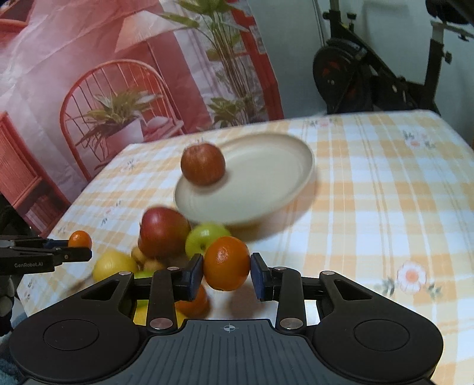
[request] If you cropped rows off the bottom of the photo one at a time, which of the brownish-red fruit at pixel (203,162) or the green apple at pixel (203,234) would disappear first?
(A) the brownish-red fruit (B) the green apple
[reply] (B) the green apple
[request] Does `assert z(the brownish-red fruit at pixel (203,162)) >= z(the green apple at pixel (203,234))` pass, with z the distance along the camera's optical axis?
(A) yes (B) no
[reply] (A) yes
